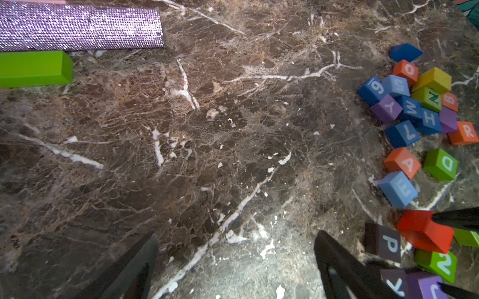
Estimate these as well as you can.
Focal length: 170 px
(1) Up or down: where is the green block located at (37, 73) in the image relative to the glittery purple tube?
Solution: Down
(2) The gripper should line up with the glittery purple tube; which way should it move sideways?
Solution: Left
(3) is the robot's hand on the left or right of the green block located at (37, 73) in this shot?
Solution: Right
(4) Would the gripper's fingertips be short of the glittery purple tube after a 5.7 centimeters push forward? (yes/no)
Solution: Yes
(5) gripper goes 20 centimeters forward, fingertips short of the green block located at (37, 73)? (yes/no)
Solution: No
